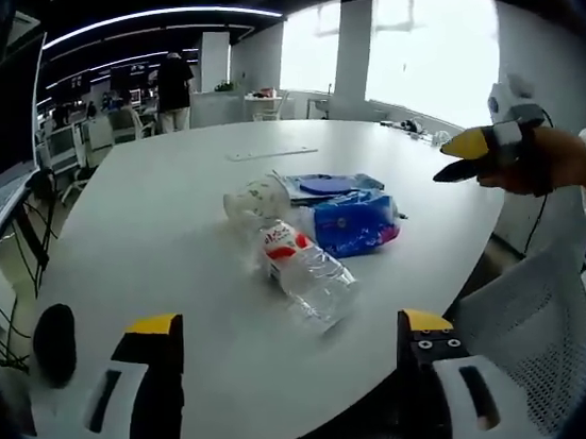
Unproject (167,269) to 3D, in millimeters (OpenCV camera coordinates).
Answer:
(-161, 65, 251)

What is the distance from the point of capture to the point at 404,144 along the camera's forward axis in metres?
1.02

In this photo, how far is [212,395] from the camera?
13.6 centimetres

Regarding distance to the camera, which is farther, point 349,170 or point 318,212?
point 349,170

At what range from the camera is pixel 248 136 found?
2.791 ft

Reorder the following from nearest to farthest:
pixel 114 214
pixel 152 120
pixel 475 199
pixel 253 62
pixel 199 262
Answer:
pixel 199 262, pixel 114 214, pixel 475 199, pixel 152 120, pixel 253 62

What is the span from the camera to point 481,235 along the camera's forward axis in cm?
35.9

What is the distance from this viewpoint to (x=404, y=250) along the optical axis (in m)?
0.32

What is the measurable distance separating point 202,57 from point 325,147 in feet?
18.58

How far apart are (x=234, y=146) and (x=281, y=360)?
689 mm

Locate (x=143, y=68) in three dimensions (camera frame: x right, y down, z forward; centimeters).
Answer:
(-221.1, -223.1, 218.8)

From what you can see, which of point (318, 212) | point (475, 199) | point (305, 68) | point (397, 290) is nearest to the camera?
point (397, 290)

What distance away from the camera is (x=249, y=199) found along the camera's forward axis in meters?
0.31

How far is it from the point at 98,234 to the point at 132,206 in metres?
0.10

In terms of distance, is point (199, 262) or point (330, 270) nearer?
point (330, 270)

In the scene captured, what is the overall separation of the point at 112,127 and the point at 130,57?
382.1cm

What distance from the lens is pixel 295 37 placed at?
3311 mm

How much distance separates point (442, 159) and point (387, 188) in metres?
0.64

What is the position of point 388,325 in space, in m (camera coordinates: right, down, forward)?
(0.103, 0.115, 0.207)

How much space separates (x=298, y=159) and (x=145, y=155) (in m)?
0.54

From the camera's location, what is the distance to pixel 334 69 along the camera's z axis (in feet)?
9.69

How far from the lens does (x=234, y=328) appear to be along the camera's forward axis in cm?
19.8

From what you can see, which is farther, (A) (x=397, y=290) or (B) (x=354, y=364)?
(A) (x=397, y=290)
